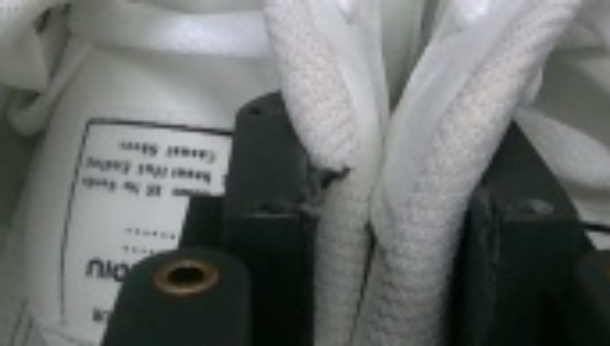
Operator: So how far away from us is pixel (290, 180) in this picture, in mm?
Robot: About 86 mm.
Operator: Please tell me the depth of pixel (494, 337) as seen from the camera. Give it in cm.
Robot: Around 8.0 cm.
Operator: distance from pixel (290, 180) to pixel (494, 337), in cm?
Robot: The distance is about 2.7 cm.
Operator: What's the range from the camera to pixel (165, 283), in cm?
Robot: It's 7.2 cm away.
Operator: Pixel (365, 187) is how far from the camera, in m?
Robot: I'd estimate 0.095 m.
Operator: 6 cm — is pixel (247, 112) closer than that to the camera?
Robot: no
